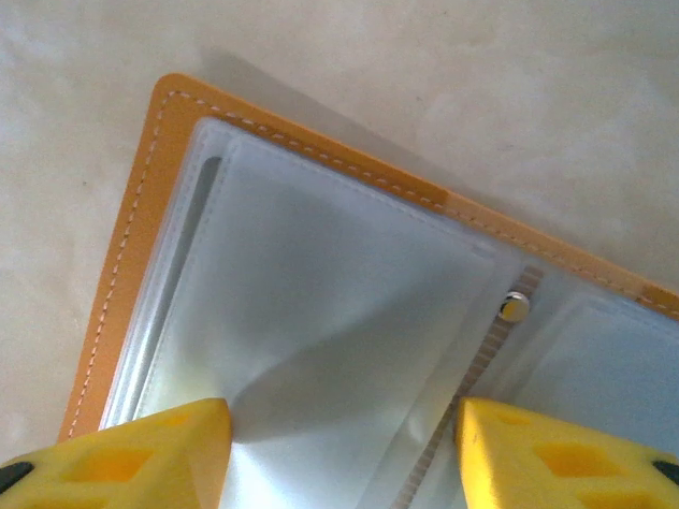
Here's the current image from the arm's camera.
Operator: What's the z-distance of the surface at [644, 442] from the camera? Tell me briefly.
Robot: Its depth is about 83 mm.
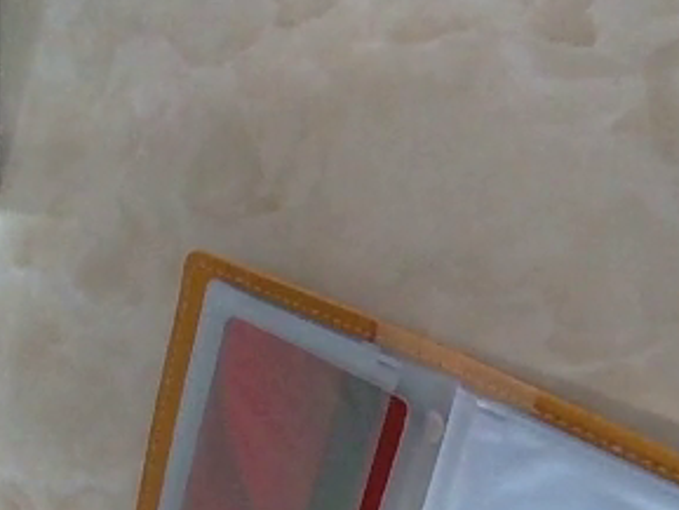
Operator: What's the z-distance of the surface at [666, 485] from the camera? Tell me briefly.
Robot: Its depth is about 149 mm.
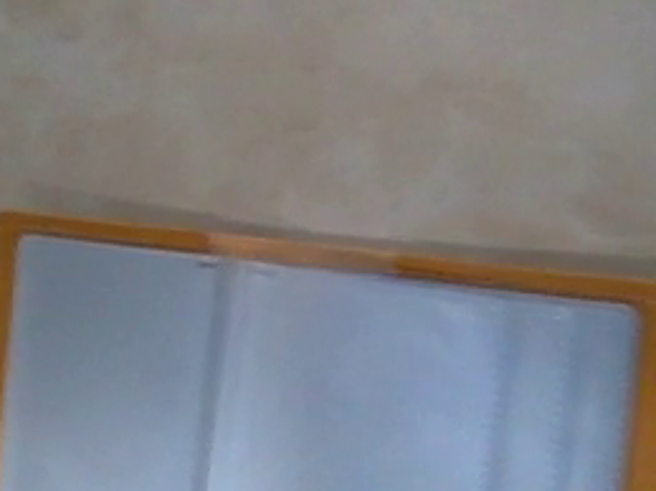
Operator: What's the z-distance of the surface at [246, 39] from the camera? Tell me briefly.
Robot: Its depth is about 213 mm.
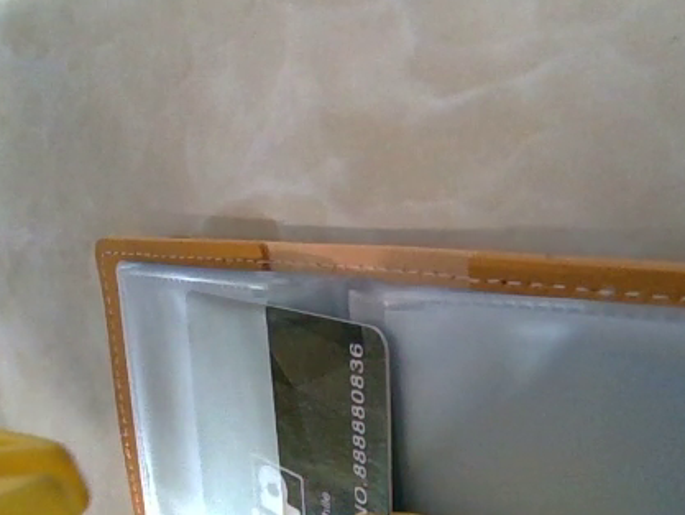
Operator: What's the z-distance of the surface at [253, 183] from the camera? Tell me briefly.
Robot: Its depth is about 122 mm.
